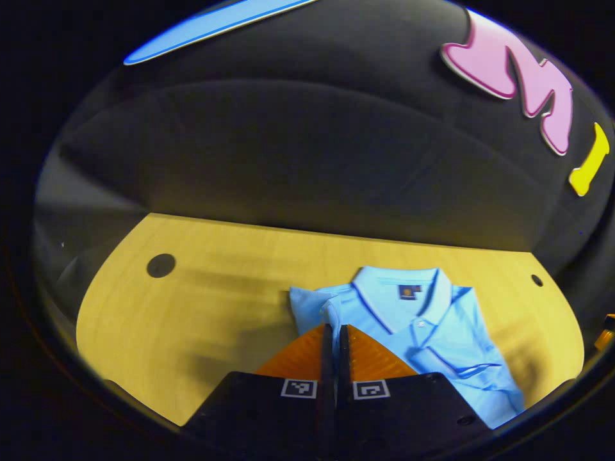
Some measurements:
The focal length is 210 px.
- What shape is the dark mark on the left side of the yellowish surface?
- It is round.
- Is the gap between the camera and point (245,228) smaller than 20 inches?
- yes
- Need to know the nearer one: point (298,244) or the collar located at (403,291).
- the collar located at (403,291)
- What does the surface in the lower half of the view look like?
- It is a flat, pale yellow surface that looks like light wood, with a dark wall behind it.
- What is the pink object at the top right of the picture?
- It is a pink letter M.
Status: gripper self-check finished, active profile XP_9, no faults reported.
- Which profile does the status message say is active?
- XP_9
- I want the one farther from the camera, point (212,188) or point (403,112).
- point (212,188)
